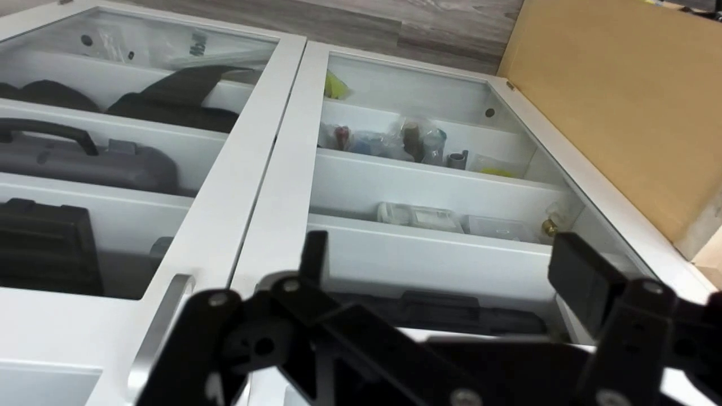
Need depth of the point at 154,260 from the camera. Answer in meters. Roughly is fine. 0.57 meters.
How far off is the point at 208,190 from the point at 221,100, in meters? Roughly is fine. 0.51 meters.
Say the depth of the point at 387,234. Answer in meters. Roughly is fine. 0.58 meters.
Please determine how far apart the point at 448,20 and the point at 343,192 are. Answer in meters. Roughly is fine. 0.81 meters.
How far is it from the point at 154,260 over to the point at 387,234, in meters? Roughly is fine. 0.32 meters.
